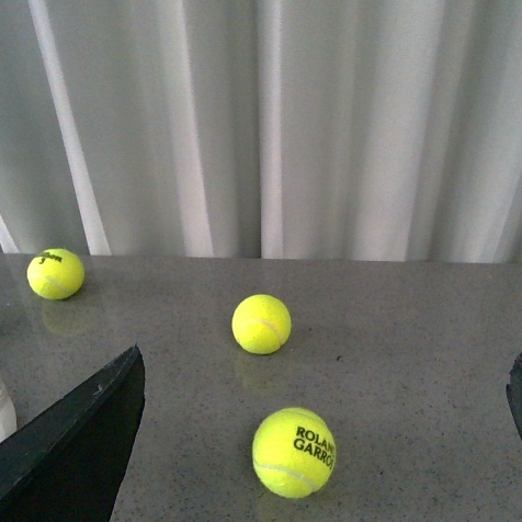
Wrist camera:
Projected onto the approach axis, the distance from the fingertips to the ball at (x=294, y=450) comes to 141 millimeters.
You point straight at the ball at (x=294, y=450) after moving 0 millimeters to the left and 220 millimeters down.
